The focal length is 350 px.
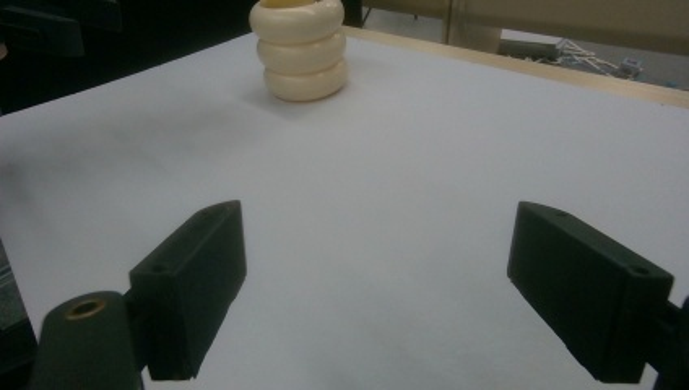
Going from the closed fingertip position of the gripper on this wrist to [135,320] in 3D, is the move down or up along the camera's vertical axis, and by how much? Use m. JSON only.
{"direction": "down", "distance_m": 0.017}

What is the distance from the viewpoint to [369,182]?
0.293m

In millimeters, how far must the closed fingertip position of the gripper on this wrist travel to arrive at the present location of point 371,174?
191

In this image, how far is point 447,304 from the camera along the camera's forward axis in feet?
0.669

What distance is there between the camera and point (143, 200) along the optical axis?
298mm

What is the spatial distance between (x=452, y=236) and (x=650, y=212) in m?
0.138

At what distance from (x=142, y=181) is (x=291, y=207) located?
0.492 feet

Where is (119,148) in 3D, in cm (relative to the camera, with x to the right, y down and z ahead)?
(-23.3, -4.8, 36.4)

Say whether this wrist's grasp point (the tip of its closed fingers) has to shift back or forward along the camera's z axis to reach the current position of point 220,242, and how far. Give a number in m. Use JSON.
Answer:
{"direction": "back", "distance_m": 0.029}

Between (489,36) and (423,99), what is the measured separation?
1881 millimetres

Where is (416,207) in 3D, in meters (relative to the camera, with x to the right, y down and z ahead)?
(0.055, 0.009, 0.266)

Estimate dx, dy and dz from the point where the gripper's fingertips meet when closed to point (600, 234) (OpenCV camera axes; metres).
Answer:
(0.051, 0.003, -0.030)

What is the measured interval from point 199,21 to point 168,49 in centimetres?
8.6

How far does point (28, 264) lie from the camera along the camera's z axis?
0.253 m

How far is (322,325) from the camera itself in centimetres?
20.1

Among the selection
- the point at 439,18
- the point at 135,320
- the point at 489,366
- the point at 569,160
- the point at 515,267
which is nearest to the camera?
the point at 135,320

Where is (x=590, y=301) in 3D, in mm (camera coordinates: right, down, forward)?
(54, 23, 77)

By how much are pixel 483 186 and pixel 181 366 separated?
25.7cm

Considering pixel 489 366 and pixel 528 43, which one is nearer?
pixel 489 366

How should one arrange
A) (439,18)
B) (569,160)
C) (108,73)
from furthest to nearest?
(439,18)
(108,73)
(569,160)

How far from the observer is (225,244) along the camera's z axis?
0.283 feet

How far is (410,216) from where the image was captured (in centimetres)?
26.0

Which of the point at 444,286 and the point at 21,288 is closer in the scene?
the point at 444,286

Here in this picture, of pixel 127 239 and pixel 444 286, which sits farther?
pixel 127 239

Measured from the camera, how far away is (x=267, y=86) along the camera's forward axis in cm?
42.2

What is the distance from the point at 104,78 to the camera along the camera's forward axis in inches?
24.45

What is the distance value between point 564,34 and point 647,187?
1.465 metres
